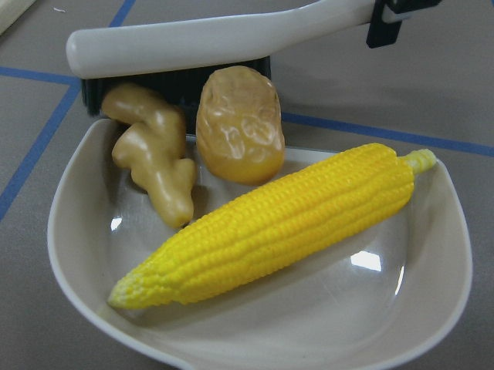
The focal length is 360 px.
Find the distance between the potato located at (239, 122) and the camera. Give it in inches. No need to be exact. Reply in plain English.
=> The potato located at (239, 122) appears at a camera distance of 8 inches.
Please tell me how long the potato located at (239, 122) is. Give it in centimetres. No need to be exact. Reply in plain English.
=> The overall length of the potato located at (239, 122) works out to 7 centimetres.
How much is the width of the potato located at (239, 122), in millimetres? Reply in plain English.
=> The width across the potato located at (239, 122) works out to 50 millimetres.
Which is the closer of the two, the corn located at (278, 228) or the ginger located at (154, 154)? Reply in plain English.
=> When the corn located at (278, 228) and the ginger located at (154, 154) are compared by distance to the camera, the closer is the corn.
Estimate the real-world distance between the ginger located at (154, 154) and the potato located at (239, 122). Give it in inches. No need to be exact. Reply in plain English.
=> The segment joining the ginger located at (154, 154) and the potato located at (239, 122) has a length of 2 inches.
